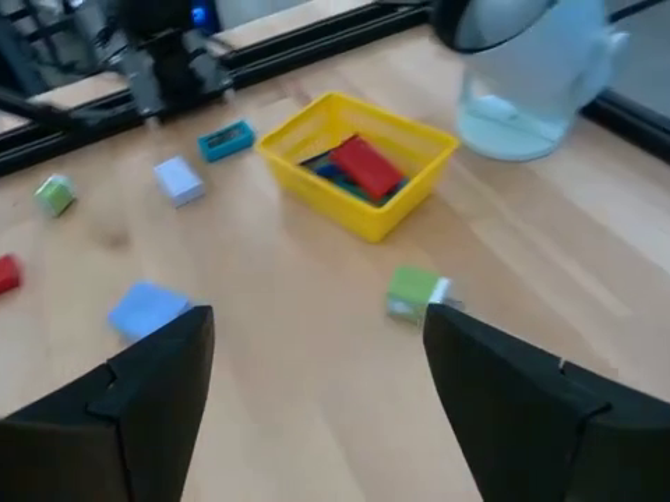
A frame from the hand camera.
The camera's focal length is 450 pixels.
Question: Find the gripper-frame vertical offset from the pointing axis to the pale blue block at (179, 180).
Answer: 44 mm down.

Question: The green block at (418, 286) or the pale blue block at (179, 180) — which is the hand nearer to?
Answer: The green block.

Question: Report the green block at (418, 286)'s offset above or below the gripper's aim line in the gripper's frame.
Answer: 85 mm down.

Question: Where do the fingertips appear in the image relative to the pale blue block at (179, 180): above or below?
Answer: Below.

